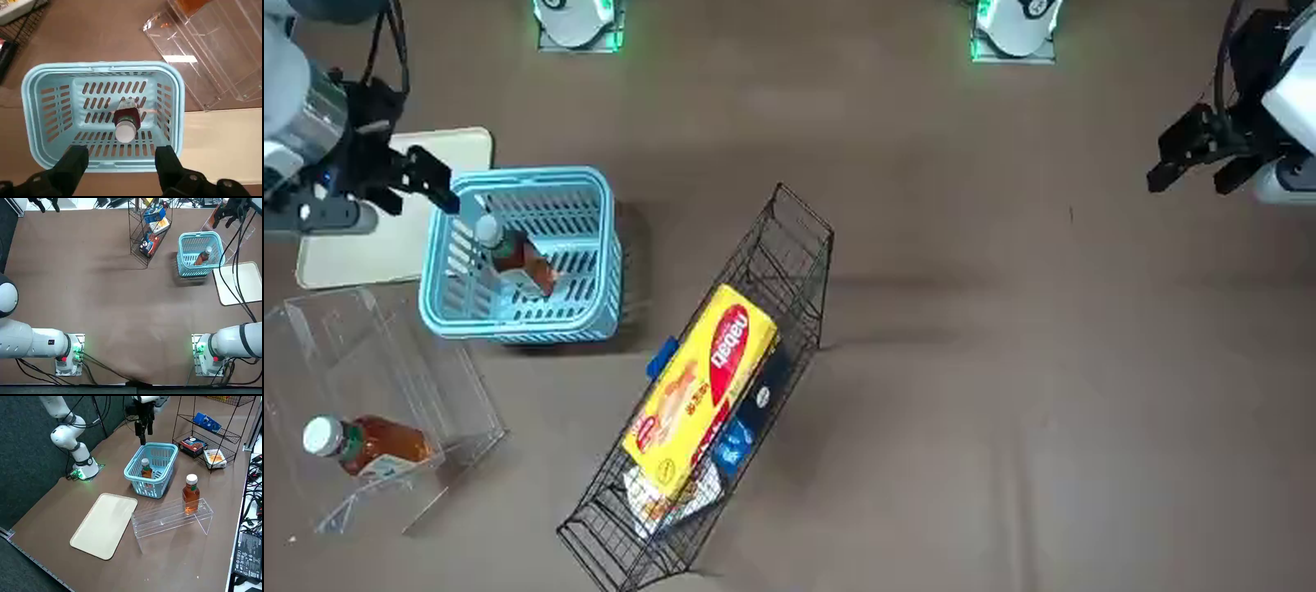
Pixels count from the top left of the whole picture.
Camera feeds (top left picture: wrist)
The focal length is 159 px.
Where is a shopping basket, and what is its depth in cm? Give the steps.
Pixel: (102, 64)
Edges: (25, 118), (184, 115)
Size in the image = sqrt((184 - 25)^2 + (118 - 115)^2) = 159 px
True size ≈ 32.2 cm
Distance = focal length * true size / size in the image = 159 * 32.2 / 159 = 32.2 cm
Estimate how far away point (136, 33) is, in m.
0.458
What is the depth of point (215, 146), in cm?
51.5
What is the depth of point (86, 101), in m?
0.493
